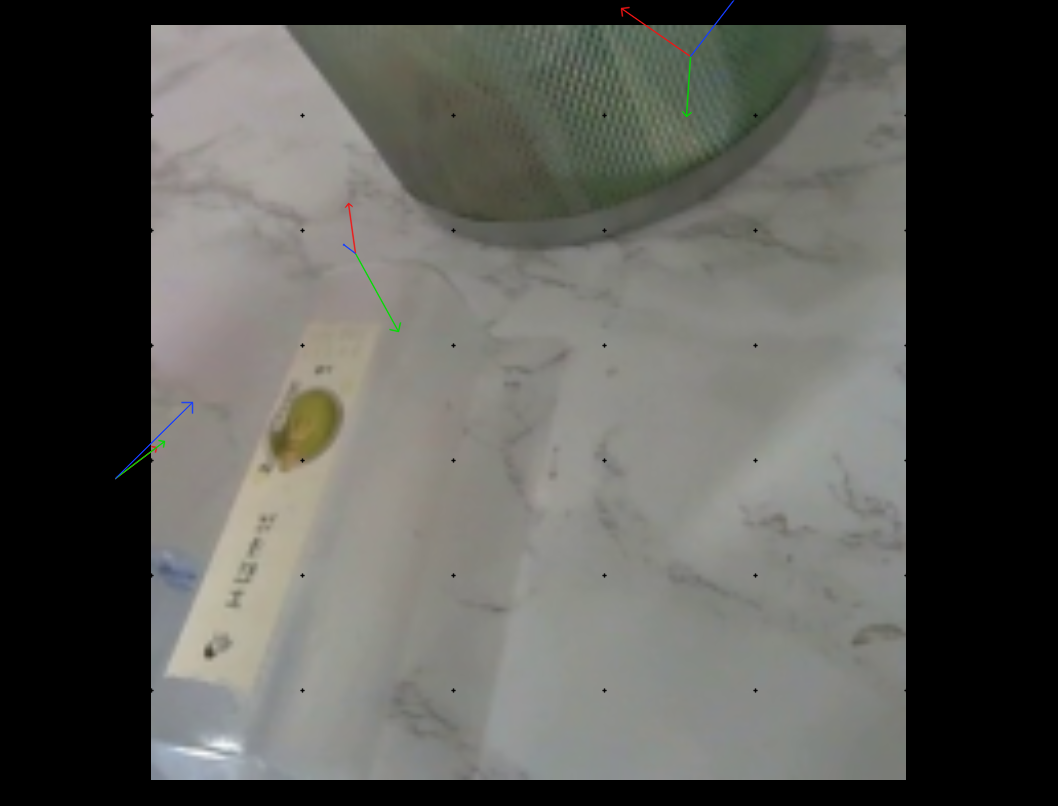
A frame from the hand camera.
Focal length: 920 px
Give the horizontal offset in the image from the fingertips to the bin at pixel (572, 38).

About 0.5 in right, I think.

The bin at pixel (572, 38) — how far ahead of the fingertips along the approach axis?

That'd be 9.4 in.

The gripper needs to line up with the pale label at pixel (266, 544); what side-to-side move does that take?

Should be 3.1 in left.

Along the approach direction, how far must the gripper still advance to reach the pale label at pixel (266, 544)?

5.9 in along the approach axis.

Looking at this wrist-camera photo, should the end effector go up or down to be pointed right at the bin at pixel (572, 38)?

Up in the wrist-cam view.

